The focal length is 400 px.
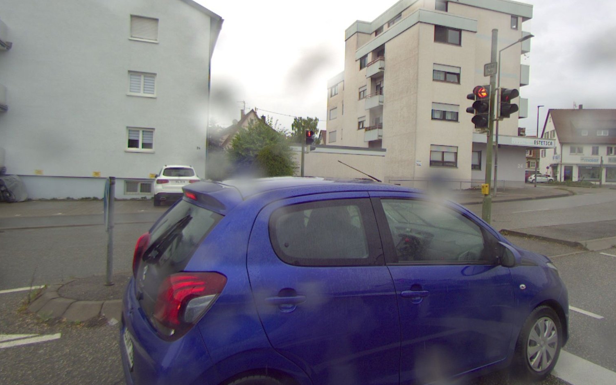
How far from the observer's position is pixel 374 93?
110ft

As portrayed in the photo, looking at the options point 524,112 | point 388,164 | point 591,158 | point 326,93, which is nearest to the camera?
point 388,164

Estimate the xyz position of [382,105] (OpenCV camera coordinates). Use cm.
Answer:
(625, -699, 3338)

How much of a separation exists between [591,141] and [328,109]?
47023 millimetres

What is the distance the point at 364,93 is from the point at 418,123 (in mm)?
8363

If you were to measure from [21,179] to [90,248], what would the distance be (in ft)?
13.6

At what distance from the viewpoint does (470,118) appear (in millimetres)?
7788

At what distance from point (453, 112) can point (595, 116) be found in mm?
53932

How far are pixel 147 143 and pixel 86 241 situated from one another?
19.3 feet

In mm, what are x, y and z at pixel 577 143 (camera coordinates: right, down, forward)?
(45230, -7938, 66328)

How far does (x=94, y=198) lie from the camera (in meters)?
19.4

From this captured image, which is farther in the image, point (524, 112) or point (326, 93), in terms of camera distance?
point (326, 93)

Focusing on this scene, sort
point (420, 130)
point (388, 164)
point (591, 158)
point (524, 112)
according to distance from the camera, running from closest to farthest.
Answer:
1. point (420, 130)
2. point (388, 164)
3. point (524, 112)
4. point (591, 158)

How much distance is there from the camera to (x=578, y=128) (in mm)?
66789

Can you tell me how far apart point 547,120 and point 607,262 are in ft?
250

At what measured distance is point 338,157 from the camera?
66.0ft

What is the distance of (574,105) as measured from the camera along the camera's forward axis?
231 ft

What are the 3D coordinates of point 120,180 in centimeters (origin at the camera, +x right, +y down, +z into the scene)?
(-906, -60, 1974)

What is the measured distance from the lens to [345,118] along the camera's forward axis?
40632mm

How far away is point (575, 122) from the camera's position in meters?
67.0

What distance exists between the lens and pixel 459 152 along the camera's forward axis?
30.3 m

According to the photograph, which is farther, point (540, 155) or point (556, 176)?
point (540, 155)

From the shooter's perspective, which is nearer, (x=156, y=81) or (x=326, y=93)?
(x=156, y=81)
